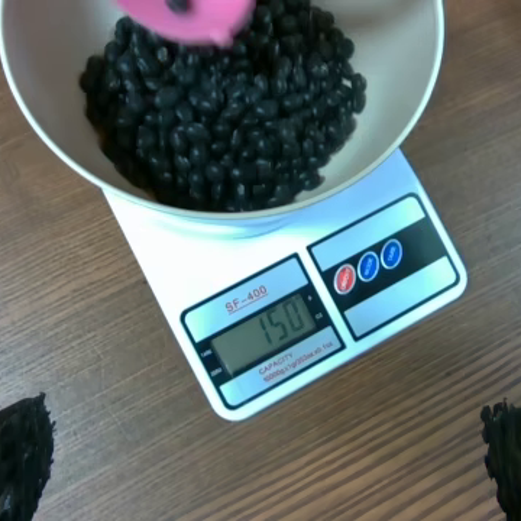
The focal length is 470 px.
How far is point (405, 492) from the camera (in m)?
0.25
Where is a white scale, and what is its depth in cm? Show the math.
Location: (284, 298)
Opposite edges: (163, 312), (420, 184)
Size in pixels = √((420 − 163)² + (312 − 184)²) = 287 px
Physical size ≈ 15.2 cm
Depth = focal length × physical size / size in pixels = 470 × 15.2 / 287 = 24.9 cm
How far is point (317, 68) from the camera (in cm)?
22.5
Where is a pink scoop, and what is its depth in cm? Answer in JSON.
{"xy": [207, 26], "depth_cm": 17.8}
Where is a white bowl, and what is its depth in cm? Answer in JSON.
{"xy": [52, 31], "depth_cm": 20.0}
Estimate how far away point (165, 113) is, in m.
0.21
